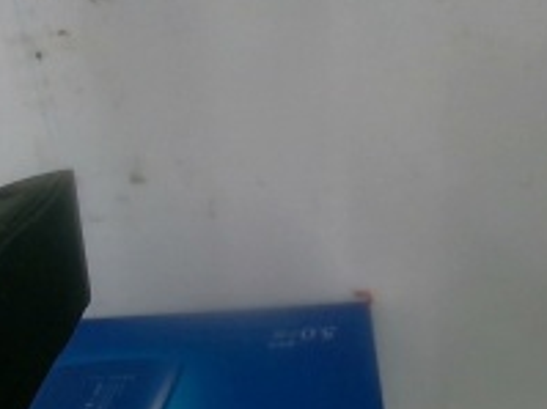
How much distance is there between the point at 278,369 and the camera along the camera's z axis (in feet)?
0.912

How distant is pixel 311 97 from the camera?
0.286m

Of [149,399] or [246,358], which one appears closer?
[149,399]

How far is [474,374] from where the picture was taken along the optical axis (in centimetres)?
33.8

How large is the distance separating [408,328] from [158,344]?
0.135m

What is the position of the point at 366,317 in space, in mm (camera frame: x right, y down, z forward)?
(49, 59, 313)

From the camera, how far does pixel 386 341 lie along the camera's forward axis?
33.4cm

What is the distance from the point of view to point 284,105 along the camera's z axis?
0.946ft

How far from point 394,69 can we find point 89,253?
7.36 inches

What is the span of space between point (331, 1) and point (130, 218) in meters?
0.150

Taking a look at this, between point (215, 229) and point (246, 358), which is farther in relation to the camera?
point (215, 229)

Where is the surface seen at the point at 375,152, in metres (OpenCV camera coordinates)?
(0.051, -0.026, 0.294)

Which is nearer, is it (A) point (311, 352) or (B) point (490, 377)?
(A) point (311, 352)

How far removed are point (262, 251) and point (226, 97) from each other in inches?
3.30

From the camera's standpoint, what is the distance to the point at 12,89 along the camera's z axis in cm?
29.5

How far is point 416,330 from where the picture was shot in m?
0.330

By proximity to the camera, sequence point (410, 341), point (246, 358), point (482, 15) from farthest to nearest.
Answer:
point (410, 341) > point (246, 358) > point (482, 15)

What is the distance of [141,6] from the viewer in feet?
0.906

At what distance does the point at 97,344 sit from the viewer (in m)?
0.316

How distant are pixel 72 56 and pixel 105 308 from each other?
0.140 m

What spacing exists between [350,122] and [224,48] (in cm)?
7.0

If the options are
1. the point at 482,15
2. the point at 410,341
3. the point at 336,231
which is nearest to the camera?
the point at 482,15

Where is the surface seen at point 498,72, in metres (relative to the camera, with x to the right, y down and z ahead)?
(0.106, -0.062, 0.275)
